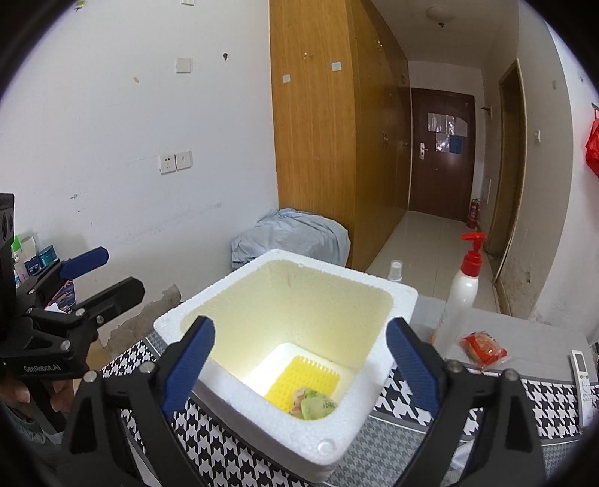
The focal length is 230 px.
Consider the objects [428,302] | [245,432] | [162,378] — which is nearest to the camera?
[162,378]

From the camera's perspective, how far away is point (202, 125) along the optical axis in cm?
97.8

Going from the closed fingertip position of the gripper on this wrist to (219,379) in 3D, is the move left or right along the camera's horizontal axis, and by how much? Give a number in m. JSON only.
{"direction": "left", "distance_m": 0.052}

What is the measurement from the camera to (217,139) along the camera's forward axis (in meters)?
1.085

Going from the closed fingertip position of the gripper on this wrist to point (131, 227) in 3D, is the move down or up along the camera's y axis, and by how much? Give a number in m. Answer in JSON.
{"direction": "up", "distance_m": 0.161}

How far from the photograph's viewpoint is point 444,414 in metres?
0.045

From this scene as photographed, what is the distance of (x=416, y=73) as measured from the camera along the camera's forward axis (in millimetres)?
2361

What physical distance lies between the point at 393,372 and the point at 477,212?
3511 mm

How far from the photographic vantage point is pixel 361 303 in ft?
0.725

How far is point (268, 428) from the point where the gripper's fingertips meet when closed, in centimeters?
6.7

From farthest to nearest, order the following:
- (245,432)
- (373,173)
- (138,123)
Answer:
1. (373,173)
2. (138,123)
3. (245,432)

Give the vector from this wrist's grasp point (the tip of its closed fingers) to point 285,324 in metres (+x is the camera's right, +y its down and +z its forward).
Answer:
(-0.021, 0.057, 0.173)

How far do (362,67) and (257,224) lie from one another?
1.277 metres

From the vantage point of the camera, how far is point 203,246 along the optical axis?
1203 millimetres

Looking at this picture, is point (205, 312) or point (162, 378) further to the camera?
point (205, 312)

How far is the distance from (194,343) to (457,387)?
0.338 ft

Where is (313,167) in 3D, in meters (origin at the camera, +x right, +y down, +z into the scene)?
(0.090, -0.559, 1.387)

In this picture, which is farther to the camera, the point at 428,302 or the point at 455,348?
the point at 428,302

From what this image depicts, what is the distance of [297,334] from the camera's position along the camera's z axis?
305 millimetres

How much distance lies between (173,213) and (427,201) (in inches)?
139.32

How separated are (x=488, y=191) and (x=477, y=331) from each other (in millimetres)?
3020

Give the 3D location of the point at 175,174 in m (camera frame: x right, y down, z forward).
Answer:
(-0.604, -0.394, 0.948)

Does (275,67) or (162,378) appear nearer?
(162,378)

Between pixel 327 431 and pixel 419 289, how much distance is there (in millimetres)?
1810

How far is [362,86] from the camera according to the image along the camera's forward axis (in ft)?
3.610

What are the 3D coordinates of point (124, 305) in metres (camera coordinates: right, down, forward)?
(-0.108, 0.031, 0.108)

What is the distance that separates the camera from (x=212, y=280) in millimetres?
1311
